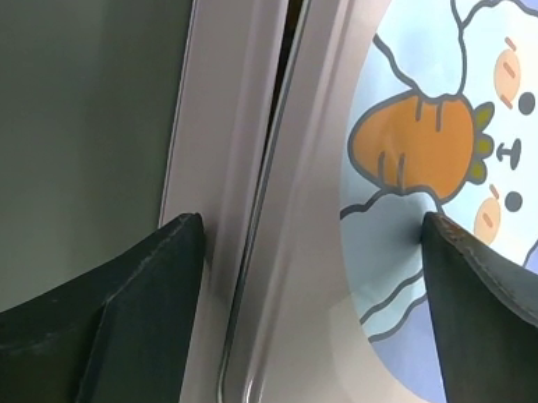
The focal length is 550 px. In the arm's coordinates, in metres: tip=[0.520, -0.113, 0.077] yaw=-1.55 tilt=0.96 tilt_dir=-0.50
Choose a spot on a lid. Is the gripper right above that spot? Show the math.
Lid: at (473, 78)
Where the gripper would land: (311, 227)
Error right in the picture ≈ 0.044 m
Error up in the picture ≈ 0.041 m
Picture right, in the arm's axes = (cos(yaw), sin(yaw)) = (cos(-1.55), sin(-1.55)) = (0.021, -1.000)
Picture up, in the arm's axes = (-sin(yaw), cos(yaw)) = (1.000, 0.021)
Move = error right × picture right + error up × picture up = 0.044 × (0.021, -1.000) + 0.041 × (1.000, 0.021) = (0.042, -0.043) m
New position = tip + move = (0.520, -0.113) + (0.042, -0.043) = (0.562, -0.156) m
Length of the move = √(0.042² + (-0.043)²) = 0.060 m
Lined up (within 0.02 m)? 0.060 ≥ 0.02, so no
